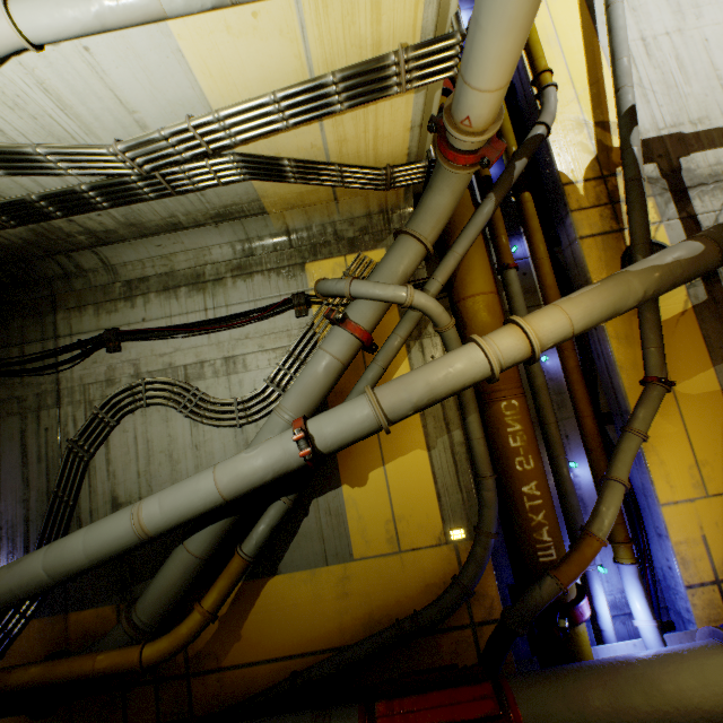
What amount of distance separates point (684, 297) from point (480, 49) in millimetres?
4830

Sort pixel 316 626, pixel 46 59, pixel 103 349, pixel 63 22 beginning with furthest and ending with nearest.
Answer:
pixel 103 349 → pixel 316 626 → pixel 46 59 → pixel 63 22

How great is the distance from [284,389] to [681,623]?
642 centimetres

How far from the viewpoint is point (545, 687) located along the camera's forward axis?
12.5ft

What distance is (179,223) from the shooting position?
534 cm

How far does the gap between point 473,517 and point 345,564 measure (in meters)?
1.92

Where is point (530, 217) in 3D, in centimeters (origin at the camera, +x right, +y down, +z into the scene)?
(271, -231, 579)

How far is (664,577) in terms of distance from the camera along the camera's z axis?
5.13m

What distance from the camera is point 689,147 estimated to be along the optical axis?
5816 mm

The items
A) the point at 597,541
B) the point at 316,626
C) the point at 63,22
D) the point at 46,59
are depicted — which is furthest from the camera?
the point at 316,626

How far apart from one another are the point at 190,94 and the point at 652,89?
7.23 m

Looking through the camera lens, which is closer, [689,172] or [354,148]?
[354,148]

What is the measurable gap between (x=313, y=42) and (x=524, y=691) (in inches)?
263

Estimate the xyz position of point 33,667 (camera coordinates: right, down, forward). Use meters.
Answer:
(-3.71, 3.45, 4.09)

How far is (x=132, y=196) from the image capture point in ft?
14.6

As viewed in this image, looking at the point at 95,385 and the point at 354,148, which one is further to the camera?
the point at 95,385

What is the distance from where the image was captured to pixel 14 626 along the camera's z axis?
505cm

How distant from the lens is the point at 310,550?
5102 millimetres

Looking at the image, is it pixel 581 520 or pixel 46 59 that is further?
pixel 581 520

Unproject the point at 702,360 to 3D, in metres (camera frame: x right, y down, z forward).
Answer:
(4.97, -0.01, 5.28)

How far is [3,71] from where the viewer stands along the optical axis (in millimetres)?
2988

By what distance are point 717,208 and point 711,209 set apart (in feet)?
0.34

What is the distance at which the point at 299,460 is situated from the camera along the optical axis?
4156mm
